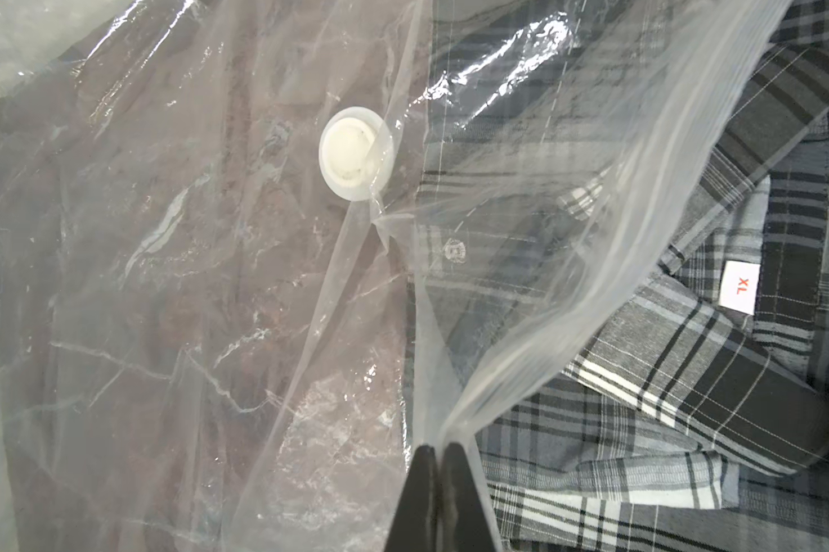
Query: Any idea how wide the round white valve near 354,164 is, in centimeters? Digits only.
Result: 5.1
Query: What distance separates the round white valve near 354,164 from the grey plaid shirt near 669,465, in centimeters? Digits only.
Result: 22.3
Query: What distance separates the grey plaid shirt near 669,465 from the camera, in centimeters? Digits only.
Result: 16.5
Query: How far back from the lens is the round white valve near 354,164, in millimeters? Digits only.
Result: 242
